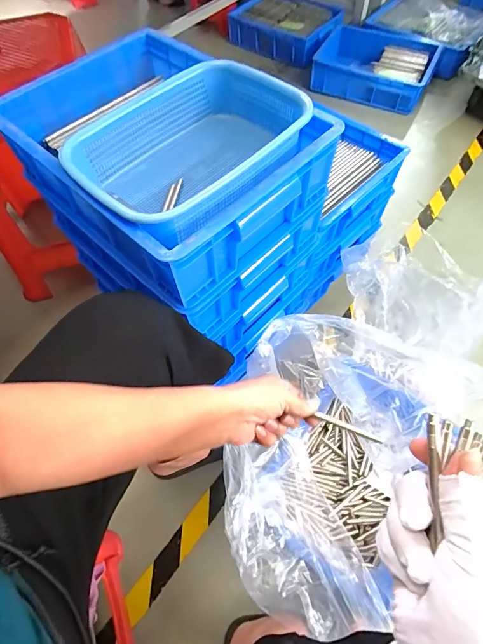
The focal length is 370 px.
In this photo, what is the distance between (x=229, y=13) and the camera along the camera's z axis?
5.266 ft

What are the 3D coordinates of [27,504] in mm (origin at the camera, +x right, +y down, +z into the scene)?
(-195, 166, 334)

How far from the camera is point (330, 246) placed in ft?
2.486

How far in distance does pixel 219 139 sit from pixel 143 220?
0.236 m

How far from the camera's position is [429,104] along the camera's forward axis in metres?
1.352

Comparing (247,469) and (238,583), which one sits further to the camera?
(238,583)

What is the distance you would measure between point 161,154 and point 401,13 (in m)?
1.573

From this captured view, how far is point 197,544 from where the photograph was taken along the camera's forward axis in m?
0.703

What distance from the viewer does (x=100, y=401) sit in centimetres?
32.5

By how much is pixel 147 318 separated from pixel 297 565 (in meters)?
0.436

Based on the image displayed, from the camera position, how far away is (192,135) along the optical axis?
1.795 feet

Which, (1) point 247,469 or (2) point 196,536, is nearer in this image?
(1) point 247,469

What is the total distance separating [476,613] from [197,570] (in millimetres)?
613

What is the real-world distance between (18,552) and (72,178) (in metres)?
0.369

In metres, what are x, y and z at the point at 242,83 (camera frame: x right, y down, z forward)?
(0.001, -0.334, 0.514)

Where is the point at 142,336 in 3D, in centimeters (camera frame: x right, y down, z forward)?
(-10.2, 1.5, 38.0)

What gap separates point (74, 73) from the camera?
0.560m

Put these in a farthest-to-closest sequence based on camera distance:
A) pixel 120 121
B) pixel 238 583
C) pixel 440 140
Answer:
pixel 440 140
pixel 238 583
pixel 120 121

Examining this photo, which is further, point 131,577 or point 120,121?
point 131,577

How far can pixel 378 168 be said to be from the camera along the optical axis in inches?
29.31

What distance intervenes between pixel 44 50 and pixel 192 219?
0.589 metres

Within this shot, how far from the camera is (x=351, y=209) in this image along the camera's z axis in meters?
0.703

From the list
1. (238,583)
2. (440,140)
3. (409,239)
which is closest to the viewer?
(238,583)
